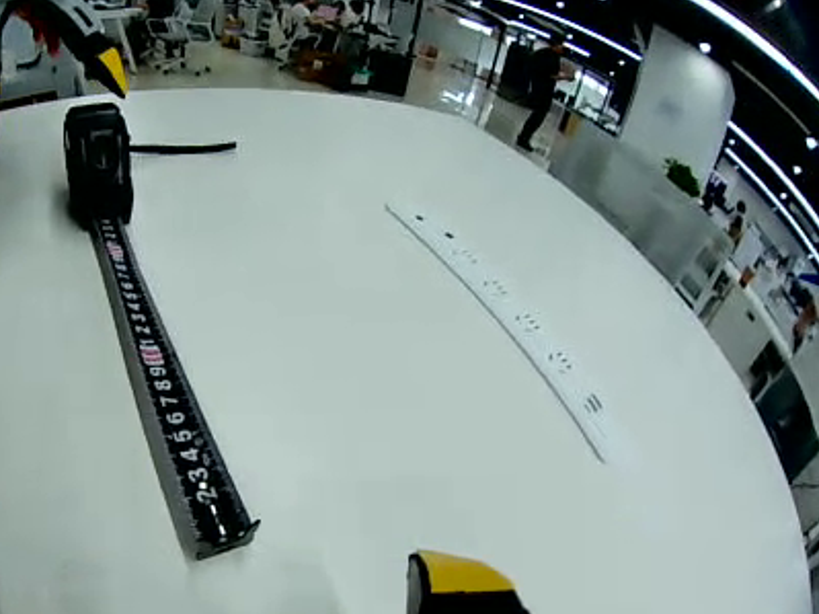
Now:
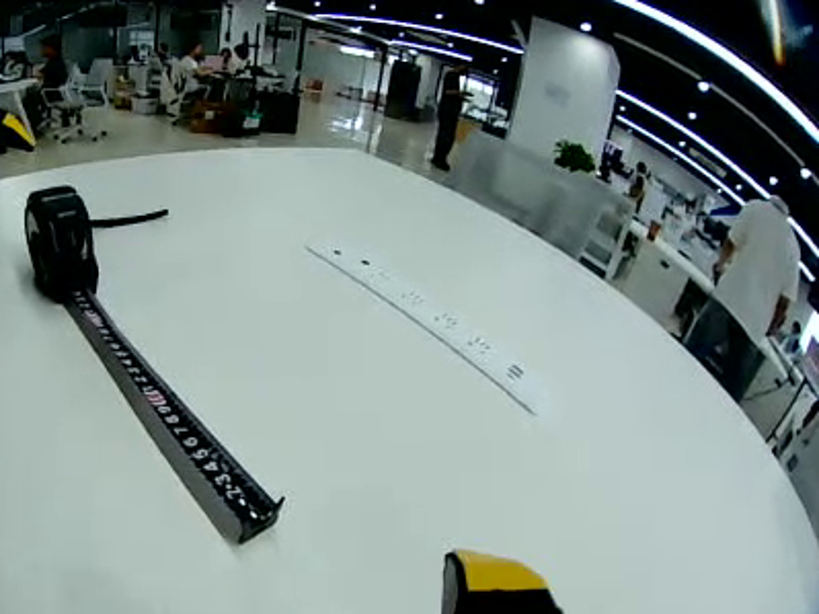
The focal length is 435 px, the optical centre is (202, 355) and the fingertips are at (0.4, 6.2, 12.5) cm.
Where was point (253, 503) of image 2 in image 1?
[226, 515]
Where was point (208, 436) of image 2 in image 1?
[197, 416]
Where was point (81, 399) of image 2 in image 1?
[79, 345]
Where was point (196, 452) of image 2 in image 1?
[177, 433]
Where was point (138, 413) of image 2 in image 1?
[129, 370]
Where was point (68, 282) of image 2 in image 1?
[100, 208]
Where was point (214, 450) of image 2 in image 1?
[199, 435]
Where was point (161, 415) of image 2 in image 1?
[150, 378]
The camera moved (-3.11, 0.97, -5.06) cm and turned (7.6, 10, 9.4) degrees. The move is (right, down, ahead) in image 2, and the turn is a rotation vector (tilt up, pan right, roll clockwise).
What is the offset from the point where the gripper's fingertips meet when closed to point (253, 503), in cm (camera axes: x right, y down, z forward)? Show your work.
Same point in image 1: (226, 515)
Lens distortion: small
With the camera's turn undone = (226, 515) rotated by (-7.6, -10, -9.4) degrees = (182, 584)
Disparity in y = 584 - 503 = 81 px
Pixels from centre = 584 - 355 = 229 px
Depth = (focal length × move down - pixels from centre × move ahead) / disparity = (435 × 0.97 - 229 × (-5.06)) / 81 = (421.95 - (-1158.74)) / 81 = 1580.69 / 81 = 19.5 cm
Right of the camera ≈ 2.4 cm
Down from the camera ≈ 6.9 cm
From the fingertips = (right, down, depth) - fingertips = (2.4, 6.9, 19.5) - (0.4, 6.2, 12.5) = (2.0, 0.7, 7.0) cm
Would the fingertips close on that exact spot? no
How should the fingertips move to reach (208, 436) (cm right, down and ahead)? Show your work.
Same point in image 1: (197, 416)
Lens distortion: small
With the camera's turn undone = (197, 416) rotated by (-7.6, -10, -9.4) degrees = (135, 484)
Disparity in x = 135 - 208 = -73 px
Pixels from centre = 135 - 202 = -67 px
Depth = (focal length × move right - pixels from centre × move ahead) / disparity = (435 × (-3.11) - (-67) × (-5.06)) / (-73) = (-1352.85 - 339.02) / (-73) = -1691.87 / (-73) = 23.2 cm
Right of the camera = (x - centre x) × depth / focal length = (208 - 202) × 23.2 / 435 = 0.3 cm
Down from the camera = (y - centre y) × depth / focal length = (436 - 355) × 23.2 / 435 = 4.3 cm
From the fingertips = (right, down, depth) - fingertips = (0.3, 4.3, 23.2) - (0.4, 6.2, 12.5) = (-0.1, -1.9, 10.7) cm
Would the fingertips close on that exact spot? no
